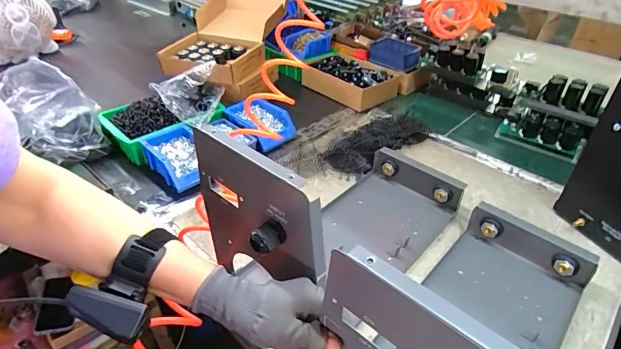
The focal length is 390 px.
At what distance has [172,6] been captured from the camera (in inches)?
74.34

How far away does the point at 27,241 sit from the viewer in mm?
361

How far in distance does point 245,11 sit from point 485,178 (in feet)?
2.914

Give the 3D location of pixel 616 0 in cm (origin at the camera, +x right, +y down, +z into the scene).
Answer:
(52.0, -29.4, 62.3)

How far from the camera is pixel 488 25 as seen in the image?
63.75 inches

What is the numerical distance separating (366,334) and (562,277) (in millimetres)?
491

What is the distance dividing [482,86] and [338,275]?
962 millimetres

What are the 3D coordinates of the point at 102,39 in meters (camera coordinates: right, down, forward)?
(-0.835, -0.545, 1.603)

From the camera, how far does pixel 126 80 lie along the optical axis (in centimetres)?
136.5

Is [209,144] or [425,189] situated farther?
[425,189]

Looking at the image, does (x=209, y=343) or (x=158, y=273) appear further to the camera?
(x=209, y=343)

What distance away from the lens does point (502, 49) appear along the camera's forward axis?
1.542m

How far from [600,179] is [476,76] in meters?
0.515

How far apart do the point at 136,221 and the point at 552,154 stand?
3.098 ft

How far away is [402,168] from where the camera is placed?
0.809 metres

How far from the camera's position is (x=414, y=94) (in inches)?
47.18

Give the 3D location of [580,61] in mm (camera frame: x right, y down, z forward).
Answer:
(1007, -419, 1379)

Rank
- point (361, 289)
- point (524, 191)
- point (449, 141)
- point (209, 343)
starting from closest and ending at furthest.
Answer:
point (361, 289), point (524, 191), point (449, 141), point (209, 343)

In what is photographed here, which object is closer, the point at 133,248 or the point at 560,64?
the point at 133,248

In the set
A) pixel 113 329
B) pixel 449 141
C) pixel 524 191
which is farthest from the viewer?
pixel 449 141

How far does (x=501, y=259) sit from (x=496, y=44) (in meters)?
1.231

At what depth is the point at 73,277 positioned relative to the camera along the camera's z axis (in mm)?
1039

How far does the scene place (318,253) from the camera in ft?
1.271
